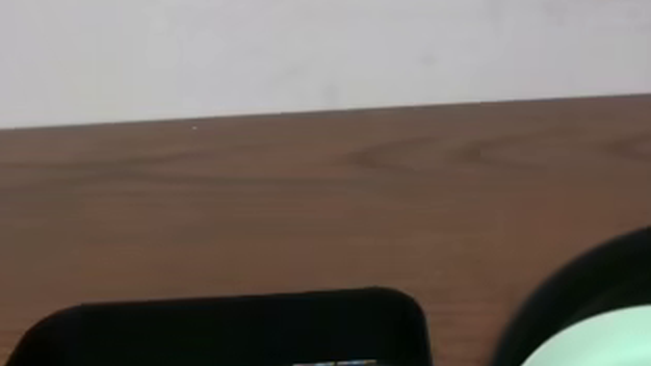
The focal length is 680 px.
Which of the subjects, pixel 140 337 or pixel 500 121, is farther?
pixel 500 121

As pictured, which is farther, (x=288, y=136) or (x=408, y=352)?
(x=288, y=136)

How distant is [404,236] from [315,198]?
0.273ft

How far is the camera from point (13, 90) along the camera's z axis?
63.2 cm

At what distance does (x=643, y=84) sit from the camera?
59.0 centimetres

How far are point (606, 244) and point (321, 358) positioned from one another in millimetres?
174

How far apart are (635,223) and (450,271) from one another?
0.128m

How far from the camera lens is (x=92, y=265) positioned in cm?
44.2

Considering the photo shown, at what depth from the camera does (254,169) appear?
538mm

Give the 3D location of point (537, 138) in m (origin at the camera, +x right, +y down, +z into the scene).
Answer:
(0.171, -0.036, 0.538)

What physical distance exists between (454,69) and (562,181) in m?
0.164

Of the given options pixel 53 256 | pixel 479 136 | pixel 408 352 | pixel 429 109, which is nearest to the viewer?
pixel 408 352

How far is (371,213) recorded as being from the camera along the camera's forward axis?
46.5 centimetres

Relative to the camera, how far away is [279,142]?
22.70 inches

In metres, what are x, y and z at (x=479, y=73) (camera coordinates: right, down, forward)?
(0.136, -0.096, 0.595)

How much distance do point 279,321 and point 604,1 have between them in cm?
40.4

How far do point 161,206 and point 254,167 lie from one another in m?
0.083

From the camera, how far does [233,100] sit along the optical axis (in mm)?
623

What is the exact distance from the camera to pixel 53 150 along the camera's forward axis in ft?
1.995

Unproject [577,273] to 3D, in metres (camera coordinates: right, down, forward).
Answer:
(0.136, 0.049, 0.358)

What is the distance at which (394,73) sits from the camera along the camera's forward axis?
1.968ft

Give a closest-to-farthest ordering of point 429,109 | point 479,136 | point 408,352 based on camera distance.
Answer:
point 408,352 < point 479,136 < point 429,109
